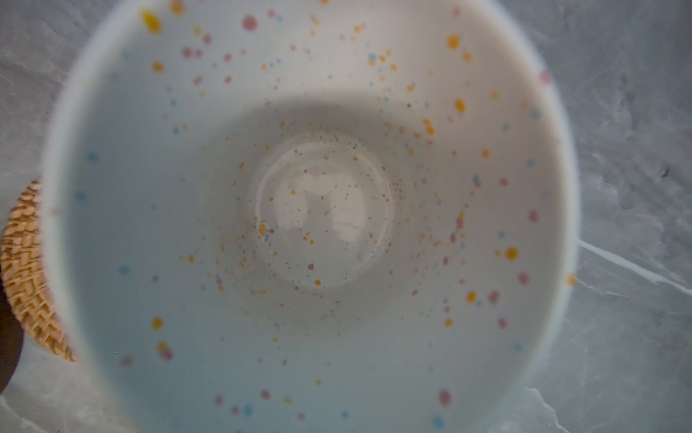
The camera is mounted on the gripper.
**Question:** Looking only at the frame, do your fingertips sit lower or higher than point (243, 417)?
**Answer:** Higher

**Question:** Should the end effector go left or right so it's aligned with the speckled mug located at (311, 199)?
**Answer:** Left

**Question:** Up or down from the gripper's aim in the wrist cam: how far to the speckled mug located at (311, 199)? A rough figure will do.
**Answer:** Up by 30 mm

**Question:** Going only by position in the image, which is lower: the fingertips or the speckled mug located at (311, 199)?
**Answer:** The fingertips

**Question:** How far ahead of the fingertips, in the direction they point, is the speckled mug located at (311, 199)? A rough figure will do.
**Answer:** About 65 mm

